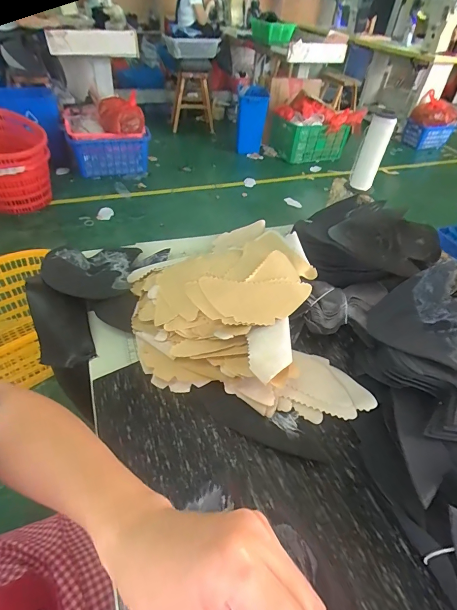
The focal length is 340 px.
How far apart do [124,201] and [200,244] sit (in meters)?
1.586

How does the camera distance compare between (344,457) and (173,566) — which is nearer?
(173,566)

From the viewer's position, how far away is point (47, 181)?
70.35 inches

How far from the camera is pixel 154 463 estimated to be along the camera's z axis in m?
0.352

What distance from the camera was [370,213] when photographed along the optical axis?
61.6 cm

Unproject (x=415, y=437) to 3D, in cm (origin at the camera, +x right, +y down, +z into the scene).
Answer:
(18.7, 13.2, 33.9)

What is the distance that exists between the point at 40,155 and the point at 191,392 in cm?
173.4

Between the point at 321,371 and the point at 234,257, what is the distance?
0.215 meters

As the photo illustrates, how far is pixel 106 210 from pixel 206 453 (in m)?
1.855

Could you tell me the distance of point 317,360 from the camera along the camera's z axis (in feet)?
1.501

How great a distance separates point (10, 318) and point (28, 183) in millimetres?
780

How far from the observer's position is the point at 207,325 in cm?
44.6

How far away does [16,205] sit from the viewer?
179.9cm

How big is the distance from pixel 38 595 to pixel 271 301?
16.43 inches

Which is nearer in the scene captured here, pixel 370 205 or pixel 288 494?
pixel 288 494

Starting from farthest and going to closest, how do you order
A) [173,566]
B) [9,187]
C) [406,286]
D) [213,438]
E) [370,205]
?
[9,187] > [370,205] > [406,286] > [213,438] > [173,566]

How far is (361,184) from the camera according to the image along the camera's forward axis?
675 mm

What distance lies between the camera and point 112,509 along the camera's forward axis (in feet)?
0.680

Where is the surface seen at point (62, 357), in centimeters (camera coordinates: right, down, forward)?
(-21.7, 6.9, 44.2)

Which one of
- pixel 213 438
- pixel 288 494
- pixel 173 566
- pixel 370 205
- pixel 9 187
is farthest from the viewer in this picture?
pixel 9 187

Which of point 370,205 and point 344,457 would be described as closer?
point 344,457

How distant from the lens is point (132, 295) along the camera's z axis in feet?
1.687

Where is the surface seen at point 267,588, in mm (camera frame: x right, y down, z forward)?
(17, 123, 147)
